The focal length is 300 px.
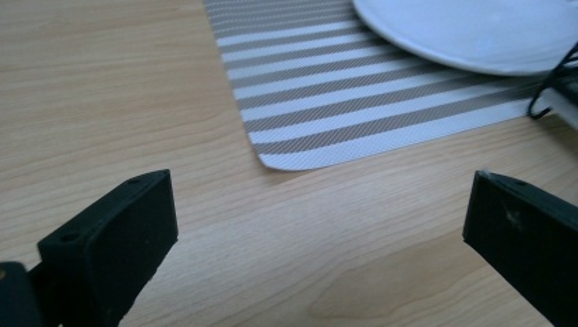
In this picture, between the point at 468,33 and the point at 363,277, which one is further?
the point at 468,33

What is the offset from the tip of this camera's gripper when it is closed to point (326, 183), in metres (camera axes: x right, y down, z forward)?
(0.011, 0.003, 0.051)

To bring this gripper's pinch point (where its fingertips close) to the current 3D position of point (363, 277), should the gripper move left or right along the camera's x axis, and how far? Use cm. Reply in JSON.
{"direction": "right", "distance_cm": 2.4}

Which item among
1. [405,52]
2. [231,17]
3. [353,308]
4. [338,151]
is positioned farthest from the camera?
[231,17]

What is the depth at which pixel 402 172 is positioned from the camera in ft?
0.562

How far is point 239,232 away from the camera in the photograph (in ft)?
0.477

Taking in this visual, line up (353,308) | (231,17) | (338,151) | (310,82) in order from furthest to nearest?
(231,17) > (310,82) > (338,151) > (353,308)

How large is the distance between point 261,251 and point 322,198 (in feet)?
0.141

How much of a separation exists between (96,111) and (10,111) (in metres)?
0.053

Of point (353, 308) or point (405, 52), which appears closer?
point (353, 308)

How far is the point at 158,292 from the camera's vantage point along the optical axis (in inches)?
5.01

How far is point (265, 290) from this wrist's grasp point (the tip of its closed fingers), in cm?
5.5

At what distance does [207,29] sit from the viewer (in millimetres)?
255

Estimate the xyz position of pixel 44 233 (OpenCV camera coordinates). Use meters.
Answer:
(-0.117, 0.033, 0.140)

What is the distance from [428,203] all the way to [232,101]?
0.450ft

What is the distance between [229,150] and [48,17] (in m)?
0.228

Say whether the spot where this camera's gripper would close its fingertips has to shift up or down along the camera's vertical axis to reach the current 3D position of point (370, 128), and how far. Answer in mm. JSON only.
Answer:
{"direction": "up", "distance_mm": 30}

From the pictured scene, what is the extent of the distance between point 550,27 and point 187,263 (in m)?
0.349

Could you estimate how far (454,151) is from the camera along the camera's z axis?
0.596 feet

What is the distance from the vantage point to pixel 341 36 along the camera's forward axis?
25.6cm

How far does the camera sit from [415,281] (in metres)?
0.135

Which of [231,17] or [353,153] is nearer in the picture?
[353,153]

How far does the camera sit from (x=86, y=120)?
0.185 m

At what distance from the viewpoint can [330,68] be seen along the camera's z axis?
0.228m

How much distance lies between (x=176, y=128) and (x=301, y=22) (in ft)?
0.521

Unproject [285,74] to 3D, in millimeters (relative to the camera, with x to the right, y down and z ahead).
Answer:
(-3, -67, 221)

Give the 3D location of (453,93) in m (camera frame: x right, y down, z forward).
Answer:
(0.120, -0.052, 0.215)
